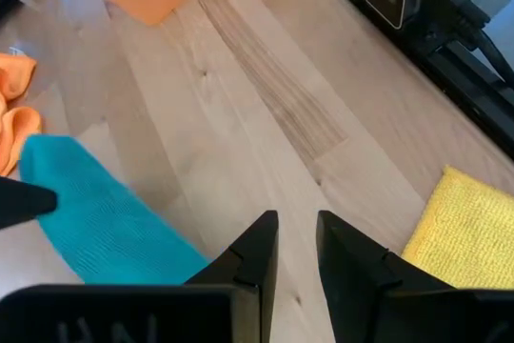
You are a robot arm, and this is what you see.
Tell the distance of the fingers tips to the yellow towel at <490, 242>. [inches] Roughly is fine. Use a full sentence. The yellow towel at <490, 242> is located 5 in from the end effector's fingertips.
